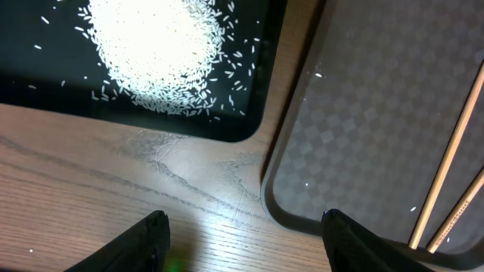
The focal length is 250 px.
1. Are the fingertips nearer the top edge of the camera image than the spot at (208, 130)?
No.
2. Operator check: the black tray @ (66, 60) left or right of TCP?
Confirmed: left.
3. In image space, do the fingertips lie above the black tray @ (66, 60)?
No.
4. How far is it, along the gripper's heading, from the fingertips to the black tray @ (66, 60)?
Something like 15.5 centimeters.
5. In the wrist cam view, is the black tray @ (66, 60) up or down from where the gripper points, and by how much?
The black tray @ (66, 60) is 3.7 centimeters up.
